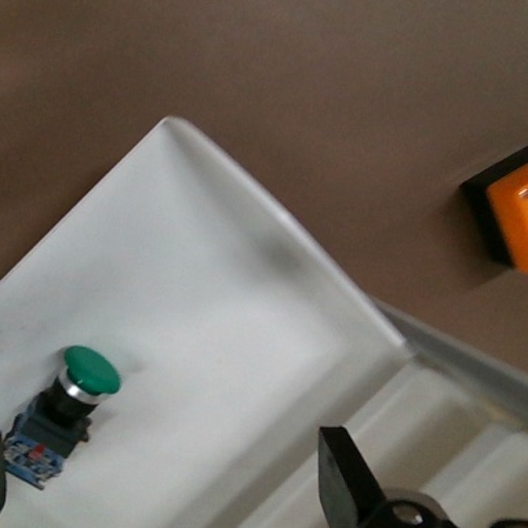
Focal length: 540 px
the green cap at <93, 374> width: 2.4 centimetres
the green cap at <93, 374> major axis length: 3.8 centimetres
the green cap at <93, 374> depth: 30.9 centimetres
